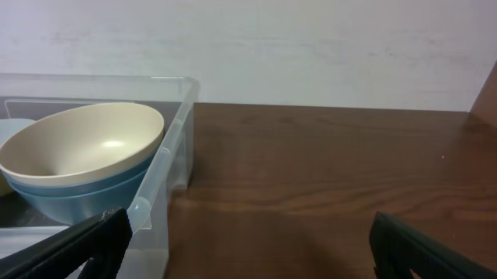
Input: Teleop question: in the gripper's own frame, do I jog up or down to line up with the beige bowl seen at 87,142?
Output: Move the gripper down.
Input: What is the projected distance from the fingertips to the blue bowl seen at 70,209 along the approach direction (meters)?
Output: Approx. 0.120 m.
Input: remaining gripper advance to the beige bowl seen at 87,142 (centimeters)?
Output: Looks like 22.7 cm.
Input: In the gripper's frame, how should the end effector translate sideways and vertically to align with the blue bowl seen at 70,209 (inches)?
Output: Move the gripper 6.8 in to the left and 3.7 in down.
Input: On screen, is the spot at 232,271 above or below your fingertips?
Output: The spot at 232,271 appears below the fingertips in the image.
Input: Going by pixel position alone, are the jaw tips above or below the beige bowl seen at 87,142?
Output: The jaw tips appear below the beige bowl seen at 87,142 in the camera image.
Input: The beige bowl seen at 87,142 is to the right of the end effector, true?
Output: No
